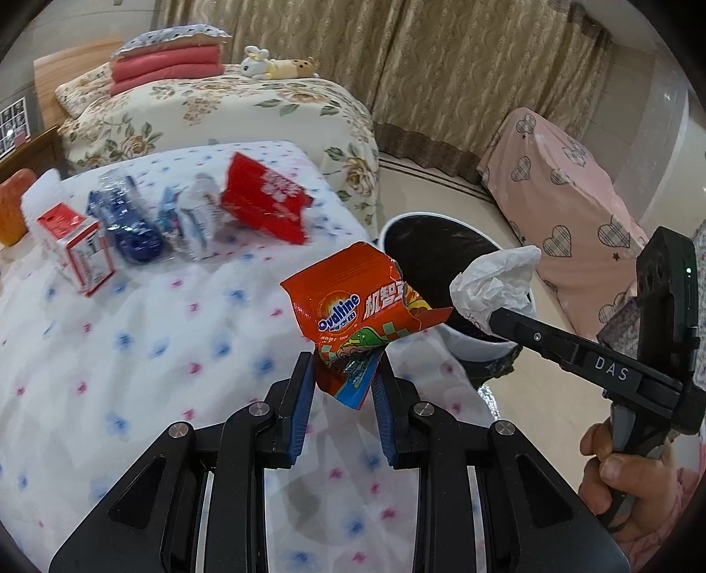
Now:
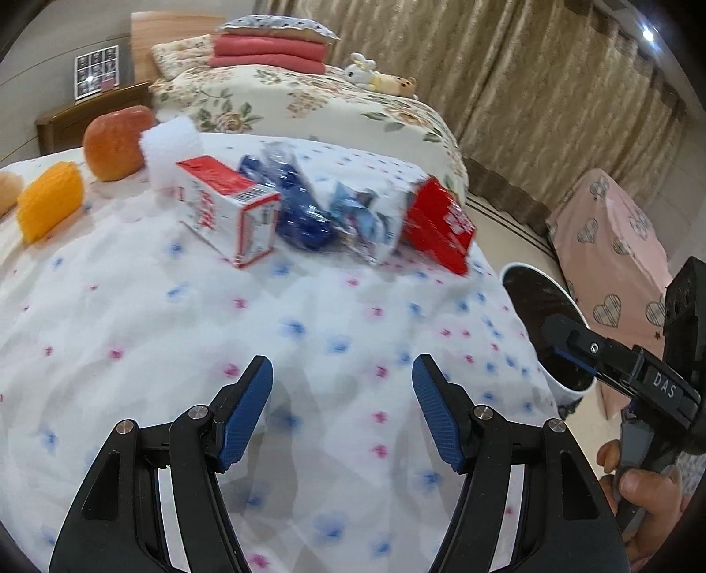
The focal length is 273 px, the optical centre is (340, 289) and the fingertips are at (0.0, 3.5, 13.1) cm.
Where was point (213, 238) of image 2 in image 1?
[71, 276]
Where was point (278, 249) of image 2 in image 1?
[119, 270]
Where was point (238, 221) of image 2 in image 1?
[69, 258]
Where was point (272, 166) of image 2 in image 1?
[106, 195]
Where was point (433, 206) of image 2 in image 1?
[243, 182]
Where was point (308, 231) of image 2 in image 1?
[136, 245]
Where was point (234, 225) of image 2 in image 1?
[69, 262]
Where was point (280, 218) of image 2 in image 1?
[114, 241]
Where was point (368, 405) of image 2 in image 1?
[181, 403]
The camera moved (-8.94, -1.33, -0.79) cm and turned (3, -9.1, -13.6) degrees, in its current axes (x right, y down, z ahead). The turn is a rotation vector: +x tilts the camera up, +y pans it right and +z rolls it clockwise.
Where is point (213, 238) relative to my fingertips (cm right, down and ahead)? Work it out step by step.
In image 1: (71, 276)
Lens distortion: too large to triangulate
Depth by eye ≈ 16.9 cm
Right of the camera ≈ -8.6 cm
Down from the camera ≈ -3.5 cm
From the fingertips = (right, down, depth) - fingertips = (-8.6, -3.5, 16.9) - (0.0, 3.5, 13.1) = (-8.6, -7.0, 3.8) cm
Is that point where the fingertips would close? no
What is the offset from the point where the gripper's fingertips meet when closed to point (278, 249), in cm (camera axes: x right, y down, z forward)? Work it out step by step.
In image 1: (119, 270)
Lens distortion: too large to triangulate
Depth by eye ≈ 19.0 cm
Right of the camera = (x - centre x) · depth / focal length = (278 - 340) · 19.0 / 273 = -4.3 cm
Down from the camera = (y - centre y) · depth / focal length = (249 - 289) · 19.0 / 273 = -2.8 cm
From the fingertips = (right, down, depth) - fingertips = (-4.3, -2.8, 19.0) - (0.0, 3.5, 13.1) = (-4.3, -6.3, 5.9) cm
Is that point where the fingertips would close? no
